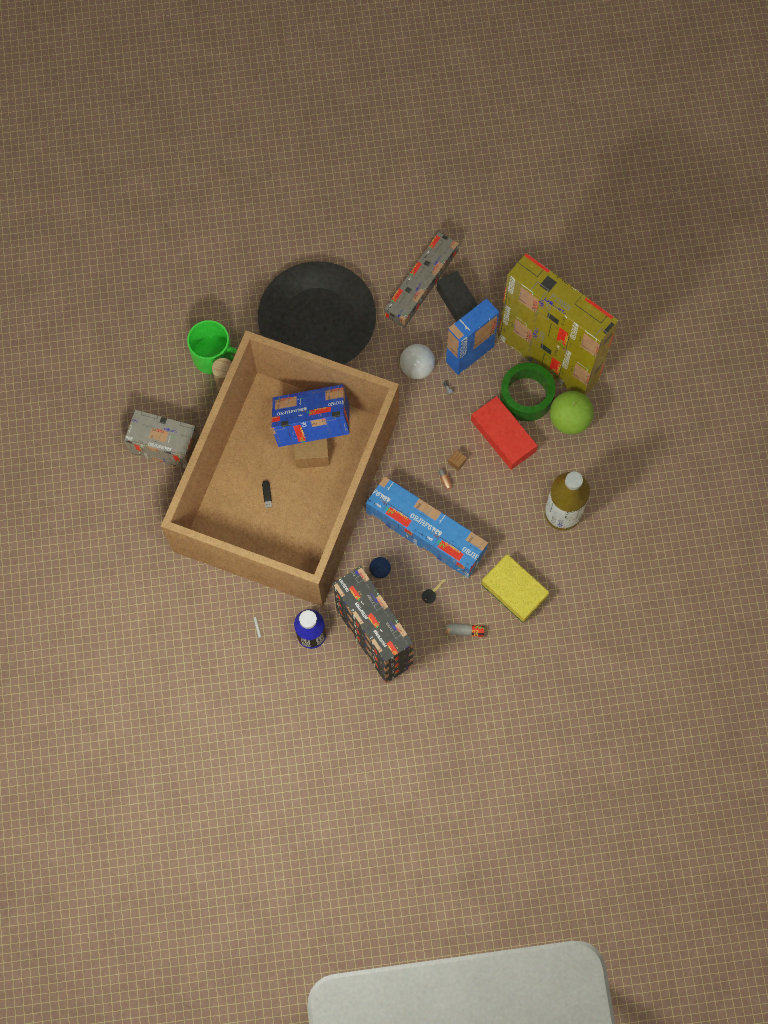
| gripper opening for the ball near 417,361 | 0.2 feet |
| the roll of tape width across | 0.3 feet |
